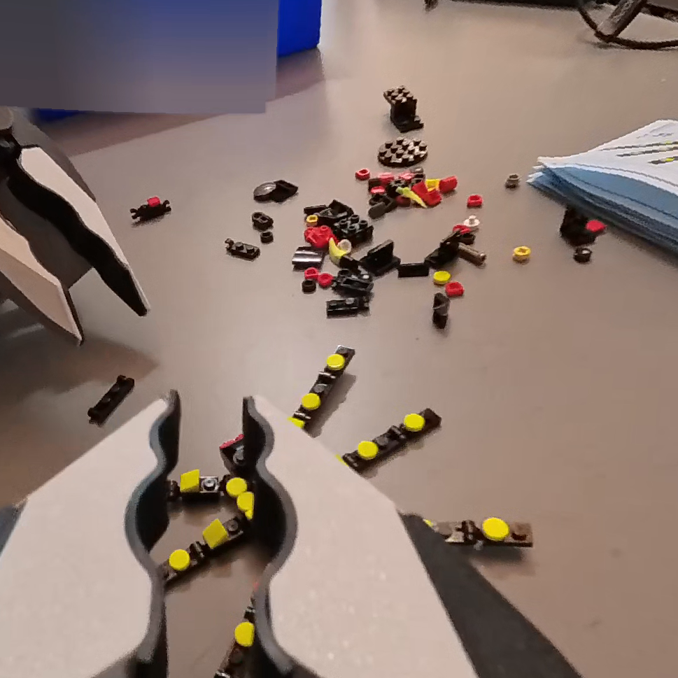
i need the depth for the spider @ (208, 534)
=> Roughly 19.9 centimeters from the viewpoint.
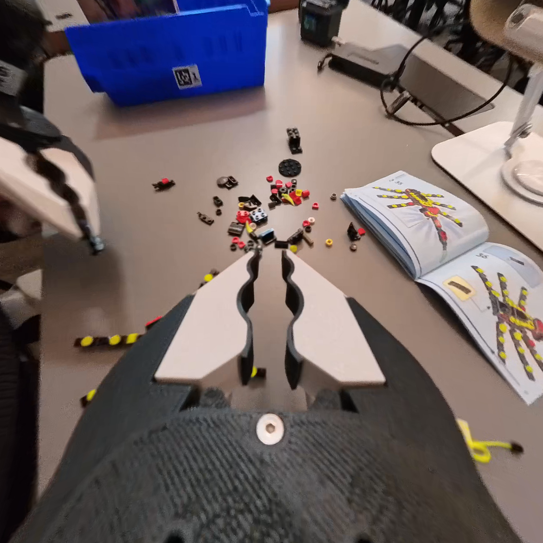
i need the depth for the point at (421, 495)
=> Roughly 4.1 centimeters from the viewpoint.
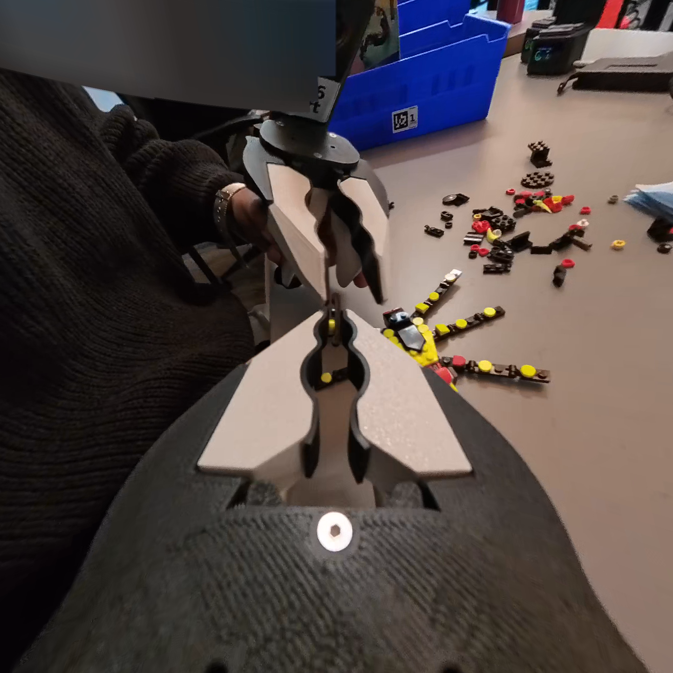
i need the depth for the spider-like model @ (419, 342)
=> Roughly 19.9 centimeters from the viewpoint.
